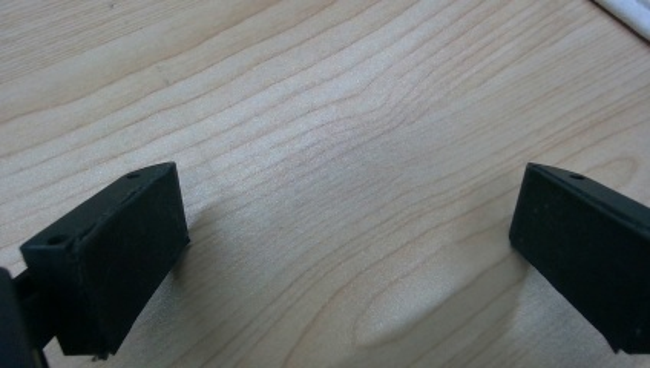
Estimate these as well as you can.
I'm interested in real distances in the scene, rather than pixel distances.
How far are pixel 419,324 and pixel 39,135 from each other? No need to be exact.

around 13 centimeters

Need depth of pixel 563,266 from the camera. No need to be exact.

around 7 centimeters

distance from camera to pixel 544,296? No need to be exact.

around 9 centimeters

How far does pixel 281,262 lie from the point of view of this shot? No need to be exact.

around 10 centimeters

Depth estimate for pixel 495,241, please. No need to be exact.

around 10 centimeters

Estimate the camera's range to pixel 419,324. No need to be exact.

around 9 centimeters

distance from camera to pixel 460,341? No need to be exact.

around 9 centimeters

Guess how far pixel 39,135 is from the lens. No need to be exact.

around 11 centimeters

